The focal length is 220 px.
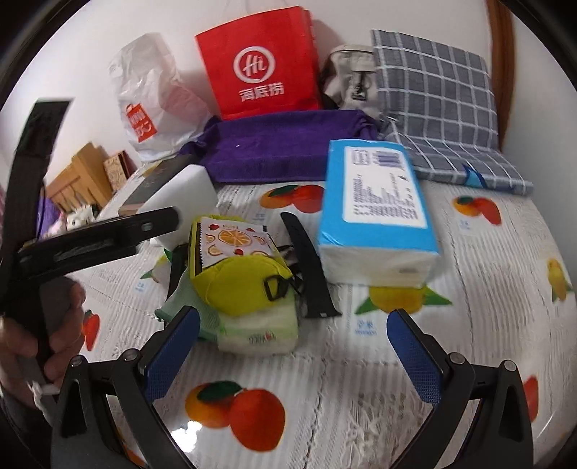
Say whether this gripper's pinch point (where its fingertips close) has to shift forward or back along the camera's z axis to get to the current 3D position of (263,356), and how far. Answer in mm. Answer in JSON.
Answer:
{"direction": "forward", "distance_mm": 28}

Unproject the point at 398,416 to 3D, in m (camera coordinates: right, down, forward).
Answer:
(0.074, 0.121, 0.109)

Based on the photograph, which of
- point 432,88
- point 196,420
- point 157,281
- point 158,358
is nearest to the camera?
point 158,358

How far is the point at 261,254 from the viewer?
5.83 inches

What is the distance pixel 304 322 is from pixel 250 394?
7.3cm

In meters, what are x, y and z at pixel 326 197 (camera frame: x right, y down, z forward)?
(0.027, -0.038, 0.177)

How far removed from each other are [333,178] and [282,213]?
0.077 m

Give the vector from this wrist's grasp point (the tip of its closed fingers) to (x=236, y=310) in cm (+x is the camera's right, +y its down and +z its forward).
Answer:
(-3.9, 0.7, 1.0)

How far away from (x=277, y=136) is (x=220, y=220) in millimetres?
276

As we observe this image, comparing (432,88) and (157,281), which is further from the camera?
(432,88)

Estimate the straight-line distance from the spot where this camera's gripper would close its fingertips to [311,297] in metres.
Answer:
0.045

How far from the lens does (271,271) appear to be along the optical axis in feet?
0.474

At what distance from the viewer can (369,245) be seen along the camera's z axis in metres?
0.141

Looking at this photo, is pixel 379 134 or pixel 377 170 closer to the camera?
pixel 377 170

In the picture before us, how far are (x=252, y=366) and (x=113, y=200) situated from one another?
51.3 centimetres

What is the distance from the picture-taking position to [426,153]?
0.260m

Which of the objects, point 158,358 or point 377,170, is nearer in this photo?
point 158,358

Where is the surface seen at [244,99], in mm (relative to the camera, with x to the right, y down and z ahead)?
(-106, -314, 397)

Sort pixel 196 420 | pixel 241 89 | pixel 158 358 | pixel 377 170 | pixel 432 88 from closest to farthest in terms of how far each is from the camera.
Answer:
1. pixel 158 358
2. pixel 196 420
3. pixel 377 170
4. pixel 432 88
5. pixel 241 89

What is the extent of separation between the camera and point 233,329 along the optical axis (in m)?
0.135

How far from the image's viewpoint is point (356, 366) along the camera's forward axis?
0.141 m

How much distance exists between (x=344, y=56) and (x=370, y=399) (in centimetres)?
50.9

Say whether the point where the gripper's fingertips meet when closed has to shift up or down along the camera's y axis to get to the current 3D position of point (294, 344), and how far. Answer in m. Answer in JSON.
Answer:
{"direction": "down", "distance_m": 0.033}

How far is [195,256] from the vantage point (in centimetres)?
14.7

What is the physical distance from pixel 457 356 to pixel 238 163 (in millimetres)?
307

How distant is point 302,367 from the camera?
14.8 cm

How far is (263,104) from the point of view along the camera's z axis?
401 millimetres
